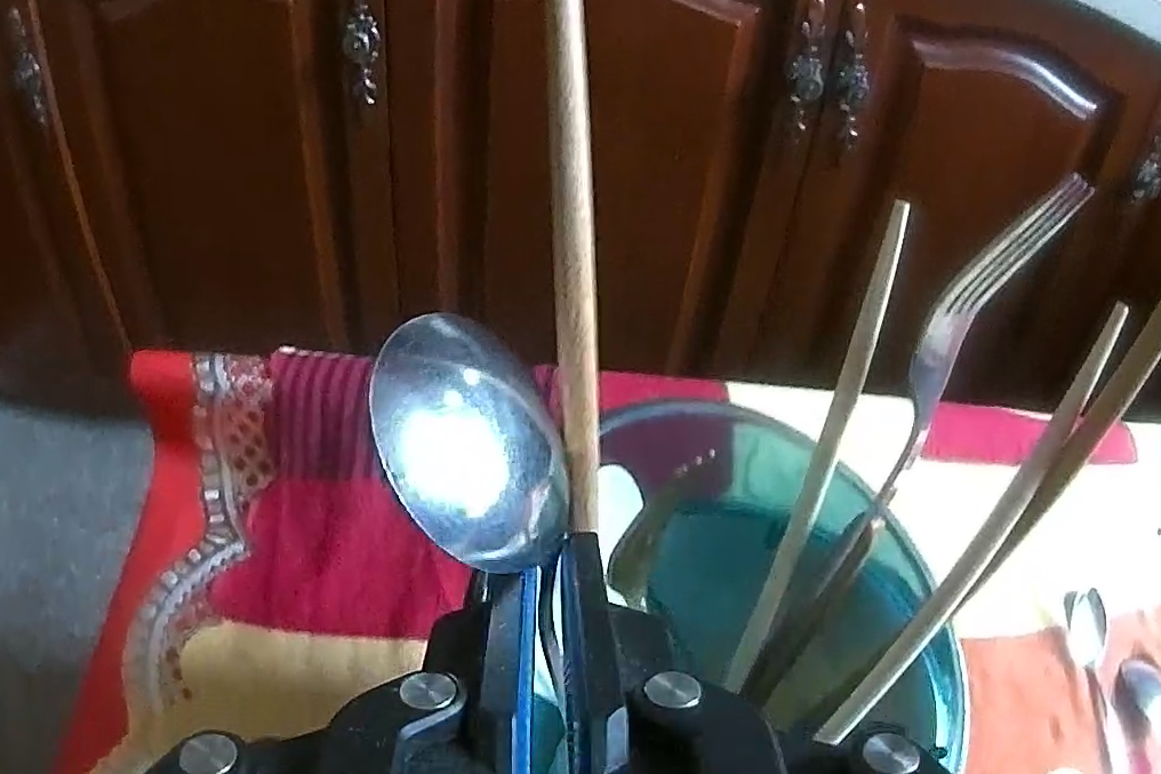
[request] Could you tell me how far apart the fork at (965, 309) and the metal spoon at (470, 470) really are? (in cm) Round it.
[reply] 11 centimeters
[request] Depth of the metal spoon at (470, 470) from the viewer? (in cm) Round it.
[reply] 11 centimeters
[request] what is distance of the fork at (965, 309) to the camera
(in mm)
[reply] 129 millimeters
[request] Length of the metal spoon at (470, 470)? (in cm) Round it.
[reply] 4 centimeters
